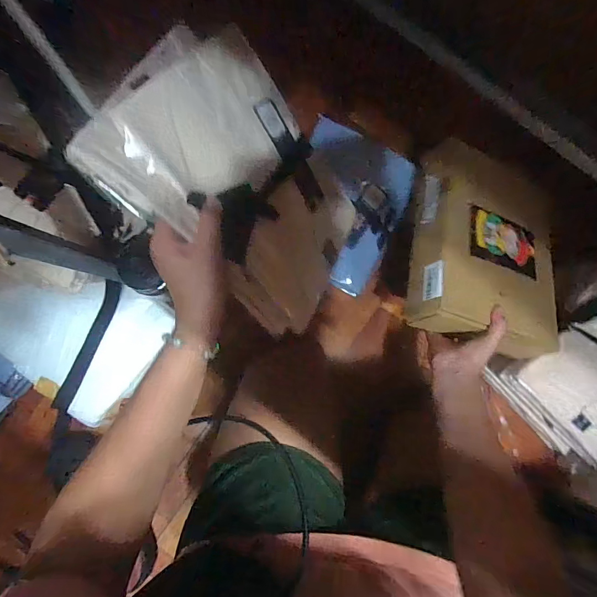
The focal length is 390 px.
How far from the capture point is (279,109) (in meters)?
0.42

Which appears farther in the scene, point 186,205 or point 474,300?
point 474,300

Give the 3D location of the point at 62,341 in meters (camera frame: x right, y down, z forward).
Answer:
(-0.415, 0.076, 0.685)

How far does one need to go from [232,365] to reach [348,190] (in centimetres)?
34.3

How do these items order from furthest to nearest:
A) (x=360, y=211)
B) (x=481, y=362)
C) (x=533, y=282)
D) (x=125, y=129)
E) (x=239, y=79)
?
1. (x=360, y=211)
2. (x=533, y=282)
3. (x=481, y=362)
4. (x=239, y=79)
5. (x=125, y=129)

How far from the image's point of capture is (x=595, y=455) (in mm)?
587

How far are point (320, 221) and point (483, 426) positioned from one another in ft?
0.95

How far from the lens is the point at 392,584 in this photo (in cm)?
42.6

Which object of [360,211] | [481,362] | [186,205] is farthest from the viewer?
[360,211]

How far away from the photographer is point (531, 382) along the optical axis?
23.19 inches

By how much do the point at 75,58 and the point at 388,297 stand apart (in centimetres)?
82.3

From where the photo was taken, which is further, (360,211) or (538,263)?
(360,211)

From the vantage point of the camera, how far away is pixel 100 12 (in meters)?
0.88

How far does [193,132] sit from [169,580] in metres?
0.42

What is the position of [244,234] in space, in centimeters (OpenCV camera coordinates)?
(-5.0, -6.0, 36.2)

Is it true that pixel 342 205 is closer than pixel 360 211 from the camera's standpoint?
Yes

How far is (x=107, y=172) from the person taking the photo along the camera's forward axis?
0.924 ft

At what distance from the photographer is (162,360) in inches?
12.82

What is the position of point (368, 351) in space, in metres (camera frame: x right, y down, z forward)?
(0.135, 0.102, 0.755)

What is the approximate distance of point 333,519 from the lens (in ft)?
1.53

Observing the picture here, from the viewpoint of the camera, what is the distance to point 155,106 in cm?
29.8

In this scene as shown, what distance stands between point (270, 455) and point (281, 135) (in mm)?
364

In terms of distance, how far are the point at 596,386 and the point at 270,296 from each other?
1.729ft
